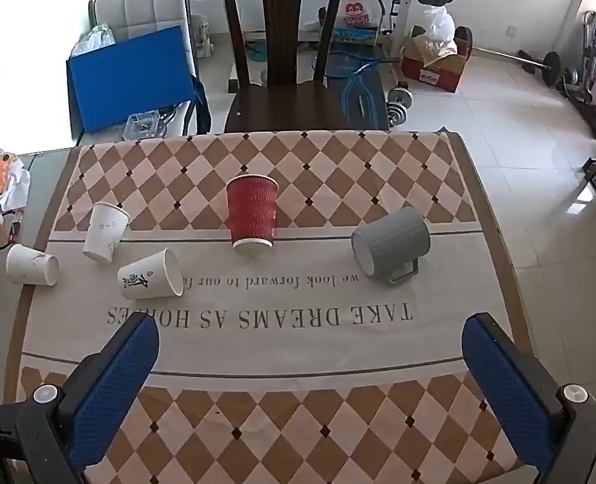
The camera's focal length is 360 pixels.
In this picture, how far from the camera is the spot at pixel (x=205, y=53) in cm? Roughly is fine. 222
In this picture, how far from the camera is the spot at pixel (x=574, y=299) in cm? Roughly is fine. 131
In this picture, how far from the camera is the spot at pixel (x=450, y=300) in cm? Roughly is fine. 56
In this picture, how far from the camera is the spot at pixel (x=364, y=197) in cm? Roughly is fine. 67
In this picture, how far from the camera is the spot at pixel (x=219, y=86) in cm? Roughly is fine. 202
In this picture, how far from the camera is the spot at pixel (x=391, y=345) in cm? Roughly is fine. 53
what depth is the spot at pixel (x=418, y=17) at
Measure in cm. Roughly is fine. 187
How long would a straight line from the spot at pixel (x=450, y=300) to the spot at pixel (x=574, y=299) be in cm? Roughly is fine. 127
